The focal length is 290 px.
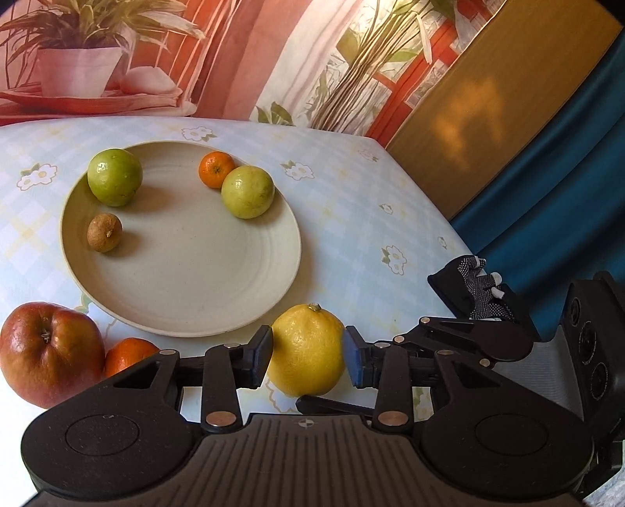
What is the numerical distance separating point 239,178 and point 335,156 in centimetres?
24.4

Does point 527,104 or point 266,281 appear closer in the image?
point 266,281

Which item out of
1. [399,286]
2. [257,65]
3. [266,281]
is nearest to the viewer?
[266,281]

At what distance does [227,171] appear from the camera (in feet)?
0.831

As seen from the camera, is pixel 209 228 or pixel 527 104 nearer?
pixel 209 228

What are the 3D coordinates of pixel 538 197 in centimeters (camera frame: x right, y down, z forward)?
(60.0, -17.0, 56.1)

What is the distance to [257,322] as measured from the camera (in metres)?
0.214

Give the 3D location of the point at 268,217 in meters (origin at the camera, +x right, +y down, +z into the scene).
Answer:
(-0.034, -0.042, 0.266)

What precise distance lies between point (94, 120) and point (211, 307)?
0.284 m

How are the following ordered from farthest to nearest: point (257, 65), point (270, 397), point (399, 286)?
point (257, 65)
point (399, 286)
point (270, 397)

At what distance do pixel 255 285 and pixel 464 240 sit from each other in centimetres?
77.6

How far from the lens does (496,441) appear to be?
45 mm

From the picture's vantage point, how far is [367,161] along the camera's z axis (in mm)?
482

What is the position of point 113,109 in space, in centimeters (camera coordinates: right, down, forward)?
(-29.5, -23.7, 33.4)

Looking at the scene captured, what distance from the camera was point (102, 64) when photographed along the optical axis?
0.264 meters

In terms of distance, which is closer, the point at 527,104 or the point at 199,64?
the point at 199,64

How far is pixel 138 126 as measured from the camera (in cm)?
27.9

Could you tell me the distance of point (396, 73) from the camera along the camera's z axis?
0.506 meters

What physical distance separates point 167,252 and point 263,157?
0.634 ft

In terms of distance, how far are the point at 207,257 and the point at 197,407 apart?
0.373 feet

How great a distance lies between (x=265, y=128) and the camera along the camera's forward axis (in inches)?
15.54

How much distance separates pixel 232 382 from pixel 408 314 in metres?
0.255

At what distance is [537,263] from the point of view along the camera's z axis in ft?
1.842
